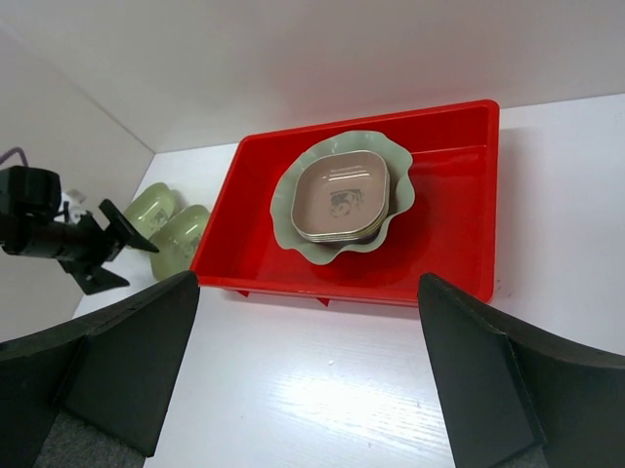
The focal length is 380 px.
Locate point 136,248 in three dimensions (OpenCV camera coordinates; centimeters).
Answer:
(-30.2, 2.8, 62.3)

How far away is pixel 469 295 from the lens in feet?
0.378

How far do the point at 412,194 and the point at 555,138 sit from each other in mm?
222

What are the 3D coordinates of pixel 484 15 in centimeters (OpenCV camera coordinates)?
(20.2, -26.7, 46.7)

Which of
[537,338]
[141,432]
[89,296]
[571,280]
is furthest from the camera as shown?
[89,296]

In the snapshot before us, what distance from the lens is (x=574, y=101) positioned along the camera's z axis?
542 millimetres

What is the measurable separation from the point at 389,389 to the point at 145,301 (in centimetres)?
41.3

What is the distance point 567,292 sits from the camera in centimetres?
42.9

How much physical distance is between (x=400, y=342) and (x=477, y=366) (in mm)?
407

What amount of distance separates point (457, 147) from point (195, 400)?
54.7cm

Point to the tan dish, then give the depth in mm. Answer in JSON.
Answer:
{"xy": [343, 195], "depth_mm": 587}

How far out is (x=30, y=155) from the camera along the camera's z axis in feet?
2.398

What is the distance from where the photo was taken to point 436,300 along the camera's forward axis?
126mm

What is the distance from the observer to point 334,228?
22.23 inches

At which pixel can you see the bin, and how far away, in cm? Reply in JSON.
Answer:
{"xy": [449, 225], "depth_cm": 52.7}

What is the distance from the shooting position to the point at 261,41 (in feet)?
1.908

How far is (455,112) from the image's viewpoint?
1.737ft

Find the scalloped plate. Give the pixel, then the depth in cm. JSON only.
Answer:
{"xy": [289, 221], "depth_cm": 58.0}

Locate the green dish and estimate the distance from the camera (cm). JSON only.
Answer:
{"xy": [183, 240], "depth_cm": 74.9}

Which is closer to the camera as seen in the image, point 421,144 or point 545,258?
point 545,258

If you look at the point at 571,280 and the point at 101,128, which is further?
the point at 101,128
